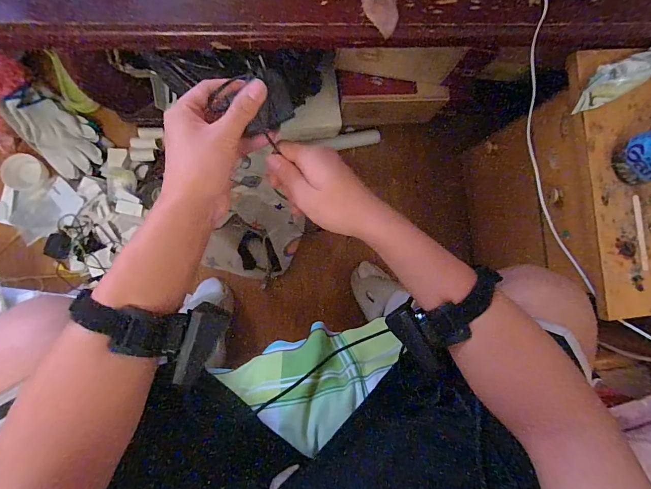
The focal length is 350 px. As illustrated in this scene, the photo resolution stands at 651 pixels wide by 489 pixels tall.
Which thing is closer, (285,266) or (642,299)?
(642,299)

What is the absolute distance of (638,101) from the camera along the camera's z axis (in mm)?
487

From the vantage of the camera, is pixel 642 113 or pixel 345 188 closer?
pixel 345 188

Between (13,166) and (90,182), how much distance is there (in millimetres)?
194

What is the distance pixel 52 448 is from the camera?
259 millimetres

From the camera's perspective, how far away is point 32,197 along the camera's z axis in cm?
89.0

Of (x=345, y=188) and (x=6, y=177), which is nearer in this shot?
(x=345, y=188)

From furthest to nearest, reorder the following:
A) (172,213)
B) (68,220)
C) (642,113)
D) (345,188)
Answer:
(68,220), (642,113), (345,188), (172,213)

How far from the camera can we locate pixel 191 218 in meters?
0.308

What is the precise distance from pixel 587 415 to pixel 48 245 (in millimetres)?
1080

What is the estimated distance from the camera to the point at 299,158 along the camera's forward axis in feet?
1.127

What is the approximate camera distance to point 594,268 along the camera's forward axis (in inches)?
20.14

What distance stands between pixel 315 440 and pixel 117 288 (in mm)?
353

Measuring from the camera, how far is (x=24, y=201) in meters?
0.892

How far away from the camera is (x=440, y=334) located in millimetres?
332

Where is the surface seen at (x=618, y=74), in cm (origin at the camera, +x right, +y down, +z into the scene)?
(40.5, -23.5, 46.1)

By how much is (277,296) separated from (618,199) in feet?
2.391

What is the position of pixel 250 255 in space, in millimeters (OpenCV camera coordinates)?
(-187, 28, 887)

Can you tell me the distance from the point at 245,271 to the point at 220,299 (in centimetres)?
9.2

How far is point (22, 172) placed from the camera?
2.878 ft

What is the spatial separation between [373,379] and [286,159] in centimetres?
36.8

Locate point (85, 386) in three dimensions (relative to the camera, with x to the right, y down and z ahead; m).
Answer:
(-0.185, 0.111, 0.280)

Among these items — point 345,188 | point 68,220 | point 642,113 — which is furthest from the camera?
point 68,220
